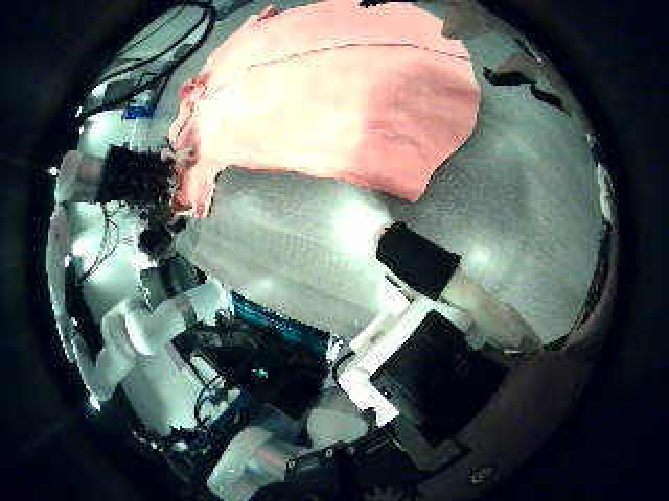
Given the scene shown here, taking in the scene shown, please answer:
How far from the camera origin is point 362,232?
17.2 cm

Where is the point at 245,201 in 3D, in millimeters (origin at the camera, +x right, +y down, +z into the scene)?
(-127, -69, 219)

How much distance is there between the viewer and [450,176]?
4.99 inches

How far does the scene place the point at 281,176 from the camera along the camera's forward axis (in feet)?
0.622

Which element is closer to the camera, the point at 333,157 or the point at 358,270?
the point at 333,157

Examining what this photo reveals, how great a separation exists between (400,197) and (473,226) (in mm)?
88

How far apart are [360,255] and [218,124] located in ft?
1.093

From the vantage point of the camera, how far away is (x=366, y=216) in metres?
0.166

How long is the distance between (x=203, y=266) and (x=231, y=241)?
145mm

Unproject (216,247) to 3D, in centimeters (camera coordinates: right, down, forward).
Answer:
(-22.2, 0.2, 27.1)

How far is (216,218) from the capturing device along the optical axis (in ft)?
0.827

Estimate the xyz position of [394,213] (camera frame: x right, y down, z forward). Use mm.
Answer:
(68, -34, 157)

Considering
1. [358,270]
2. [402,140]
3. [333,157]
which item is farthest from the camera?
[358,270]

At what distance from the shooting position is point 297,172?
0.590 ft

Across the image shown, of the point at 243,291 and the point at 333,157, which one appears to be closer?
the point at 333,157

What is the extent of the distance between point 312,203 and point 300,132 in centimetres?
9.3

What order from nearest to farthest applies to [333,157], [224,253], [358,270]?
[333,157]
[358,270]
[224,253]

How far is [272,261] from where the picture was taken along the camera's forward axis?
0.743ft

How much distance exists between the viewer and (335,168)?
15.8 cm

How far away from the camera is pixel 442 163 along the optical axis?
0.127 meters

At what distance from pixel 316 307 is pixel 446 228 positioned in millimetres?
194

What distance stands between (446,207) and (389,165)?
7.2cm
